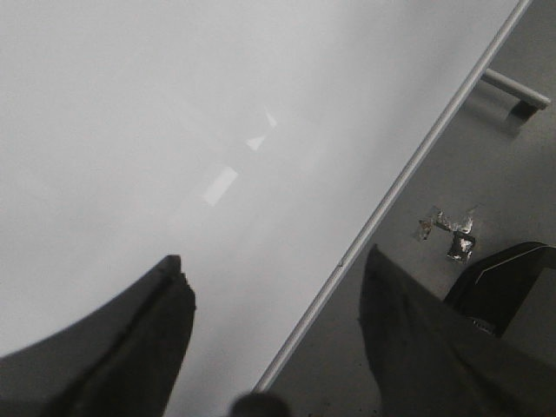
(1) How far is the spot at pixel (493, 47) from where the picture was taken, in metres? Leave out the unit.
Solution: 0.445
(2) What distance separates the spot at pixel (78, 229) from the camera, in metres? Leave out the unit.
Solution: 0.241
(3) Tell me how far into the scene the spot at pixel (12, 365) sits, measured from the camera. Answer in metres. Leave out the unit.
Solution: 0.068
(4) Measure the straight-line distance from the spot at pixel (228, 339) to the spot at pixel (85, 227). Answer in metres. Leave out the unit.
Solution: 0.160
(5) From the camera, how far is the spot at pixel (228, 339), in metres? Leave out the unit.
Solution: 0.348
